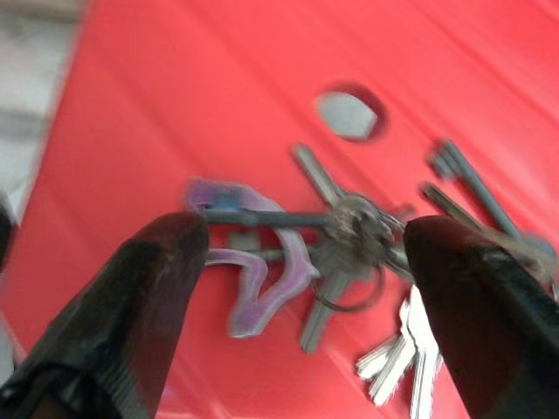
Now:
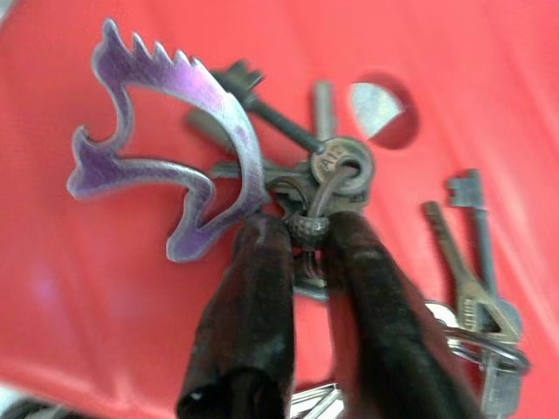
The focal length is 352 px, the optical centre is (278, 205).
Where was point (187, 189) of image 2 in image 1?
moved
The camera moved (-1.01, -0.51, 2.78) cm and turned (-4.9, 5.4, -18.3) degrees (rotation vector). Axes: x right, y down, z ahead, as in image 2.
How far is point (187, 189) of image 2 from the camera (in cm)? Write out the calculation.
Match in image 1: it moved, so can't triangulate
Depth by eye ≈ 10.5 cm
